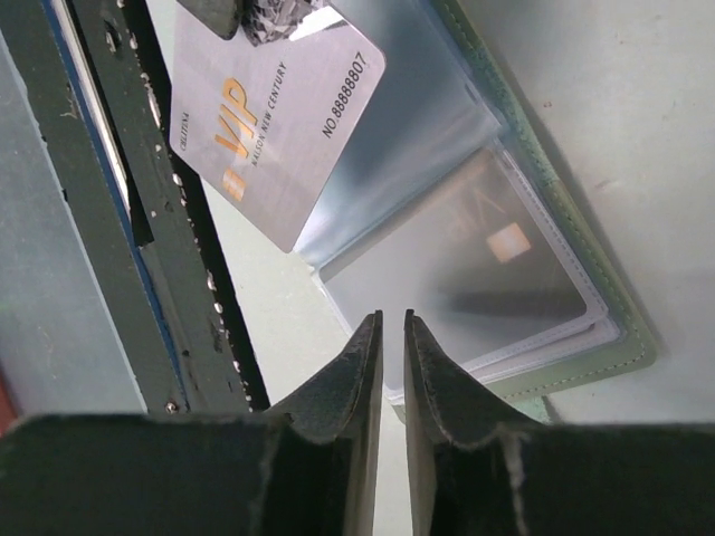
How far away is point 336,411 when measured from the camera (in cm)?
7.7

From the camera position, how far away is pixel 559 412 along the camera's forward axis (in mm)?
155

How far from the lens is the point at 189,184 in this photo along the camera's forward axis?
0.239 m

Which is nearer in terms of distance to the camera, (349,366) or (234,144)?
(349,366)

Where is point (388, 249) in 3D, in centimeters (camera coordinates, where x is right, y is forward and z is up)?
(1.1, 16.1, 0.6)

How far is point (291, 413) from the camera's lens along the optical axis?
0.077 metres

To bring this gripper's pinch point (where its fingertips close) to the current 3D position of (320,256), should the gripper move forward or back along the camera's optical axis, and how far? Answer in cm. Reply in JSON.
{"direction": "forward", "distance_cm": 3.7}

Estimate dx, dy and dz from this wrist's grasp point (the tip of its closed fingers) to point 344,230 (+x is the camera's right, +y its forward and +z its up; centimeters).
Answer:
(-1.5, 2.4, 3.0)

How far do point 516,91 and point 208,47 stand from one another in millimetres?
81

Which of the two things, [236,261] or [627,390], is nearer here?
[627,390]

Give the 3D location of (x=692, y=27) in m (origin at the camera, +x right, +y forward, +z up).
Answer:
(0.075, 0.102, 0.054)

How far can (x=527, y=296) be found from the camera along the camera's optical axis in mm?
136

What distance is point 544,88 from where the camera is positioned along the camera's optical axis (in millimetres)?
126

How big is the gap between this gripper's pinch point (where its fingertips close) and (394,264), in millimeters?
22

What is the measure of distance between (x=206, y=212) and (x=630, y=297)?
190 millimetres

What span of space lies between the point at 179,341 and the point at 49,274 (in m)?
0.153

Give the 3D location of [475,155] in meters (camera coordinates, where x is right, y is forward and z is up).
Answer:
(0.033, 0.132, 0.031)

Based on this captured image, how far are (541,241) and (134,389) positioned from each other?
31.3cm

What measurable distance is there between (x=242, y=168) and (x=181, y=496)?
12.4 centimetres

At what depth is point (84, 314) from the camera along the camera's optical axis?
14.13 inches

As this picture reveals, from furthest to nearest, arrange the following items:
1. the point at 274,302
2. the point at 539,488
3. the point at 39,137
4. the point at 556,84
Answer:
the point at 39,137, the point at 274,302, the point at 556,84, the point at 539,488

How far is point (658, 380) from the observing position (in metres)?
0.131

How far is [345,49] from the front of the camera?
0.318 ft

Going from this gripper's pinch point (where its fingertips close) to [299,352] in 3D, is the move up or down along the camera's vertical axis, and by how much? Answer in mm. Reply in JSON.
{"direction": "down", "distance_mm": 23}

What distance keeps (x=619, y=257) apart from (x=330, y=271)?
99 millimetres

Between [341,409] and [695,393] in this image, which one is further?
[695,393]

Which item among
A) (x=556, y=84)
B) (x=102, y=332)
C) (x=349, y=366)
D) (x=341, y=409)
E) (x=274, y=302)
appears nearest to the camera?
(x=341, y=409)
